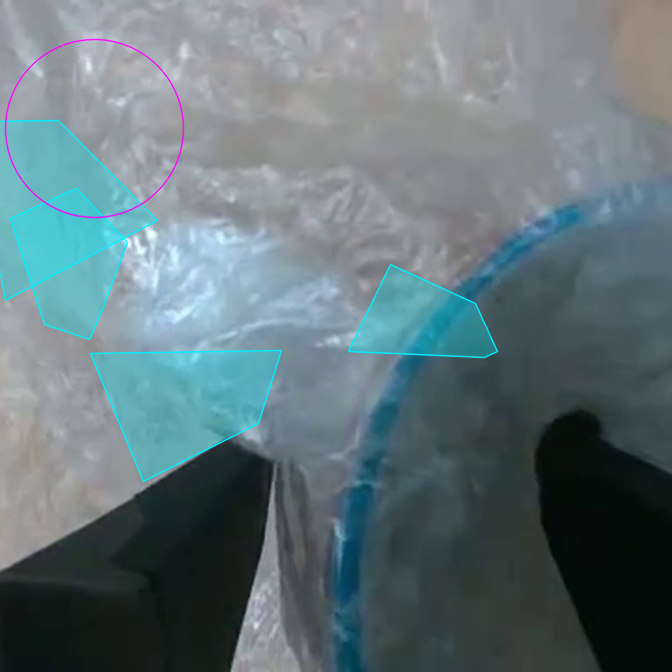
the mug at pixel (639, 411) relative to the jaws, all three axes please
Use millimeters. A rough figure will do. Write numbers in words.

Right thirty-nine millimetres, up nine millimetres and back six millimetres.

